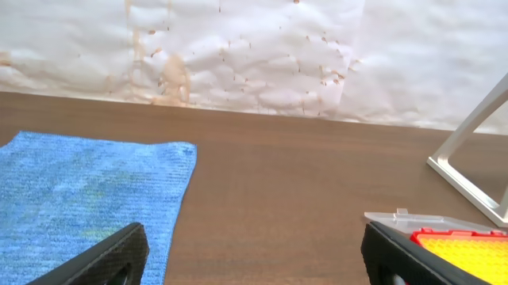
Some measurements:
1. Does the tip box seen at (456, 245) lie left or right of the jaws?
Right.
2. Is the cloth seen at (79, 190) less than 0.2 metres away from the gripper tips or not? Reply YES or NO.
NO.
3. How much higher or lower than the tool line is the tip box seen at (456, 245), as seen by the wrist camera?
Down: 0.141 metres.
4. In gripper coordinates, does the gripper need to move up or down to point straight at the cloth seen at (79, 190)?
Down.
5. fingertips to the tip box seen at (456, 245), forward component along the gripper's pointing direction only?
0.134 metres.
